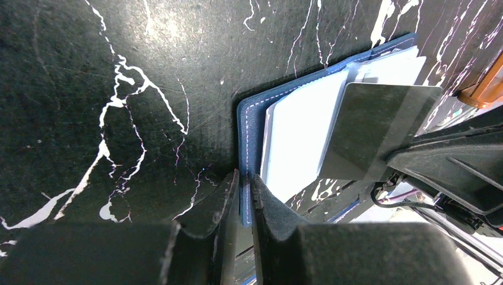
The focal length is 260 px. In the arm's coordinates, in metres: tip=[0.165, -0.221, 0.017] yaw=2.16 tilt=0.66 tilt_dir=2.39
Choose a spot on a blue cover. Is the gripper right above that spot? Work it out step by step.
Blue cover: pixel (252, 107)
Spot straight below the gripper: (242, 175)
Error right in the image ≈ 0.004 m
Error up in the image ≈ 0.046 m
Image right, in the arm's axes = (cos(yaw), sin(yaw)) = (cos(2.16), sin(2.16)) = (-0.556, 0.831)
Image up, in the arm's axes = (-sin(yaw), cos(yaw)) = (-0.831, -0.556)
Move = error right * image right + error up * image up = 0.004 * (-0.556, 0.831) + 0.046 * (-0.831, -0.556) = (-0.040, -0.022) m
Goal = tip + move = (0.165, -0.221) + (-0.040, -0.022) = (0.125, -0.243) m
Distance to move = sqrt((-0.040)^2 + (-0.022)^2) = 0.046 m
Lined up (within 0.02 m)? 0.046 >= 0.02, so no
